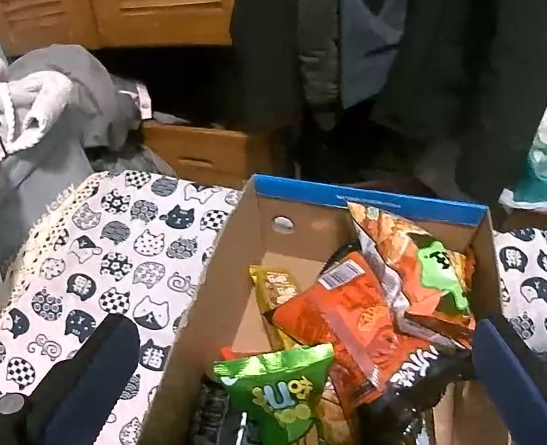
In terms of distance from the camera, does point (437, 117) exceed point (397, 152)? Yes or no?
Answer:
no
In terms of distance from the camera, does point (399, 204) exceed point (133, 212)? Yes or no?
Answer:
no
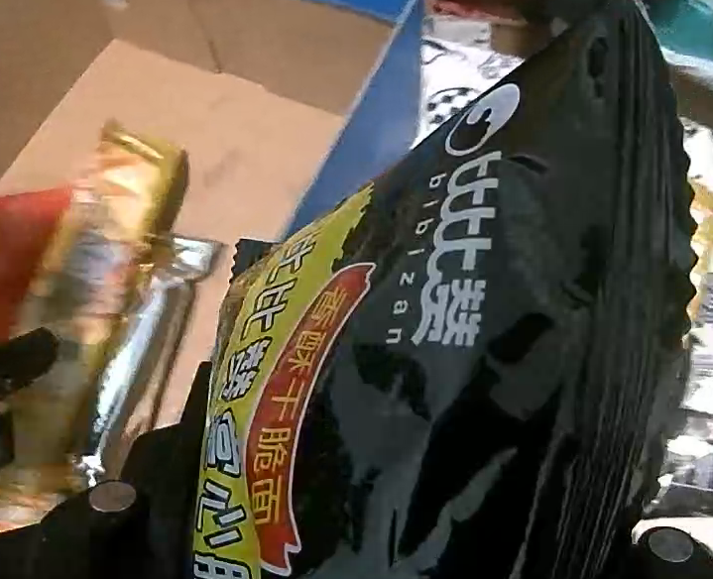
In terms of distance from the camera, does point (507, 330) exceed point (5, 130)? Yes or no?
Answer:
no
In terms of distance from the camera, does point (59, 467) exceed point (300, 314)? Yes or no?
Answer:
yes
